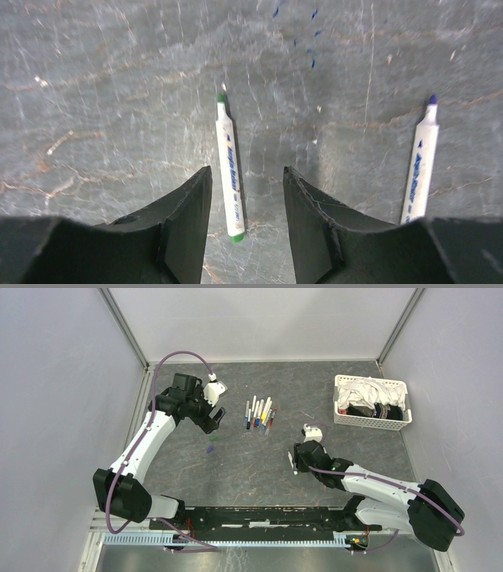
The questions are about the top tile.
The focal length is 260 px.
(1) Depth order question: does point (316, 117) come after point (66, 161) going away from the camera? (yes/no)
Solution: no
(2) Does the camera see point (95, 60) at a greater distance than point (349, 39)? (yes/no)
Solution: yes
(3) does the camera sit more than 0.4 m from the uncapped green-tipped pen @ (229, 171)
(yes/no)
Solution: no
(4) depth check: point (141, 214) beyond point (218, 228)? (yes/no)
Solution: no
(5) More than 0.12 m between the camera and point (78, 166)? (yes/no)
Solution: yes
